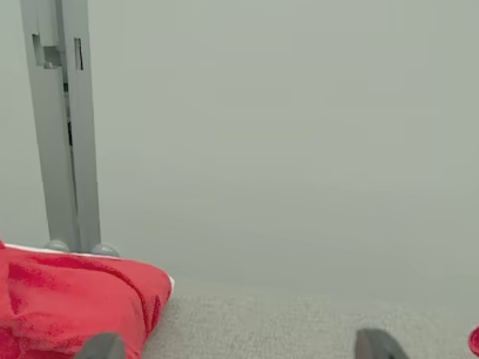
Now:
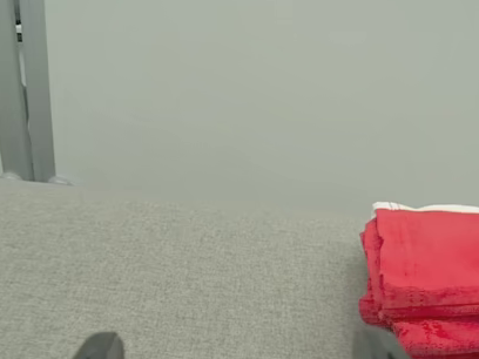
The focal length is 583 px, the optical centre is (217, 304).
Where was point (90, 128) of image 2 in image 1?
[136, 198]
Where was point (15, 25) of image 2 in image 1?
[63, 100]
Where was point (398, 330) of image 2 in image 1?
out of view
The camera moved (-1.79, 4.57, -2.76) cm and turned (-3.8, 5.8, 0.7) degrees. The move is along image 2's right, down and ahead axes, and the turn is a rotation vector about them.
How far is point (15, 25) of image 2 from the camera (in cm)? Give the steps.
Match in image 1: (63, 100)
Lens distortion: too large to triangulate
Depth by eye ≈ 71.0 cm
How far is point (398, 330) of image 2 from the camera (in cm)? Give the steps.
Match in image 1: out of view, so can't triangulate
Depth by eye ≈ 26.5 cm
